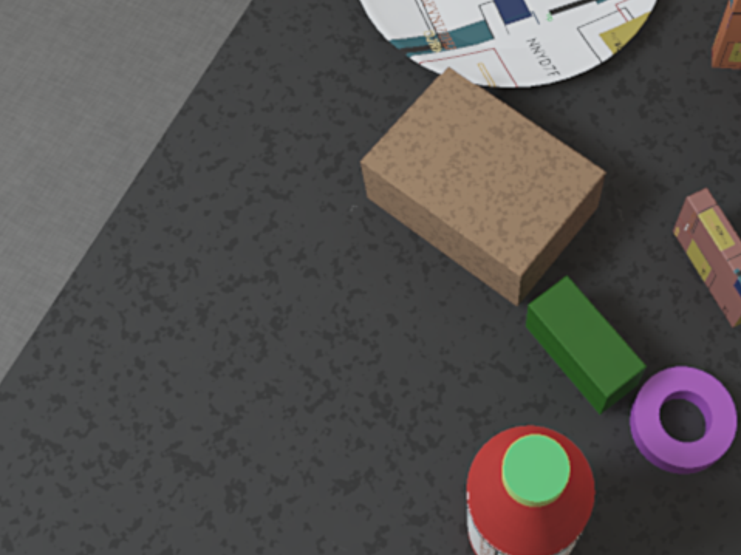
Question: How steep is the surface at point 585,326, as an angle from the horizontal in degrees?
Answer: 0 deg

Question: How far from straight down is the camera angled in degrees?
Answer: 22 deg

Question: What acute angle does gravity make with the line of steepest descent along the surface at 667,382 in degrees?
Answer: 89 deg

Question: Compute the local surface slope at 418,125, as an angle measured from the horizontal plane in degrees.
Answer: 0 deg

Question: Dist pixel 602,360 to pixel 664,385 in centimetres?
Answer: 5 centimeters

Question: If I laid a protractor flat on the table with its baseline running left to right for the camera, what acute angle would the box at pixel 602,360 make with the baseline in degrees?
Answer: 54 deg

